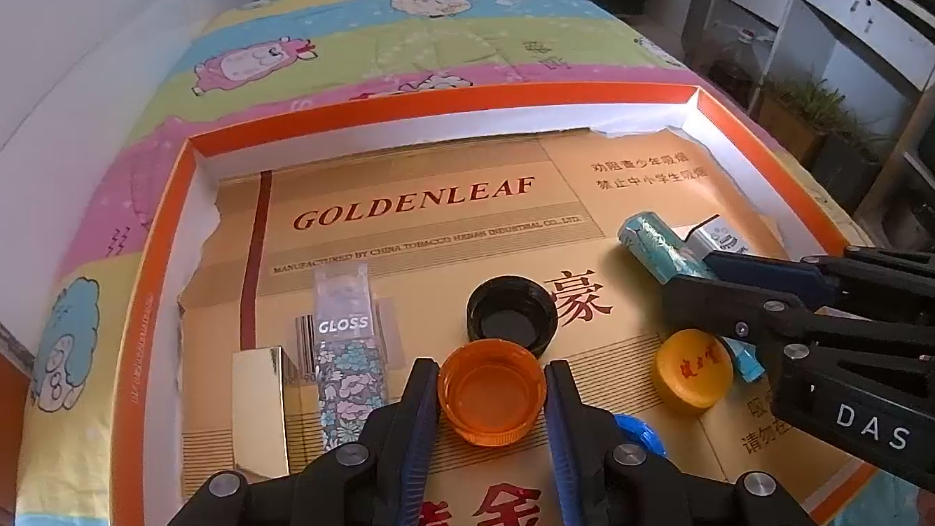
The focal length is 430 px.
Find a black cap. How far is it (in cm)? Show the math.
Position in the image: (512, 309)
Edges: (468, 301), (557, 324)
Size in the image = √((557 - 468)² + (324 - 301)²) = 92 px
Physical size ≈ 3.0 cm
Depth = focal length × physical size / size in the image = 430 × 3.0 / 92 = 14.0 cm
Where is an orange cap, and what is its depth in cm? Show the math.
Position in the image: (489, 385)
Edges: (492, 338), (492, 446)
Size in the image = 446 - 338 = 108 px
Physical size ≈ 3.1 cm
Depth = focal length × physical size / size in the image = 430 × 3.1 / 108 = 12.3 cm
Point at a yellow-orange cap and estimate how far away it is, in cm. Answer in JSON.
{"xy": [691, 372], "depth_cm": 13.4}
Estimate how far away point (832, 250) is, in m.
0.168
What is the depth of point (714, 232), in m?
0.175
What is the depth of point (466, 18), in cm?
38.1
